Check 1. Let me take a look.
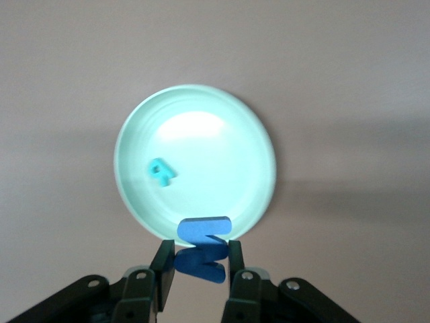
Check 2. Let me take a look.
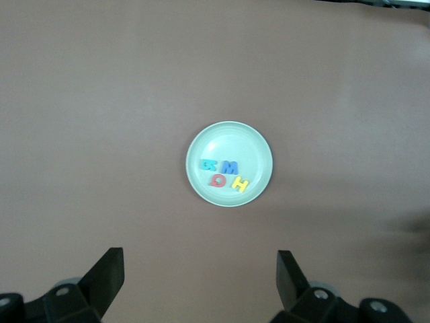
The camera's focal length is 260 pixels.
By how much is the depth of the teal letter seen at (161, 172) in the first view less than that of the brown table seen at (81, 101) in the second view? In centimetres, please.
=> 27.9 centimetres
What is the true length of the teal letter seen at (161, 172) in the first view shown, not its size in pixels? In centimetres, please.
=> 3.6 centimetres
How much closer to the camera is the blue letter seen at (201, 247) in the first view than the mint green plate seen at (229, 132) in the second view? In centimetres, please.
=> 46.9 centimetres
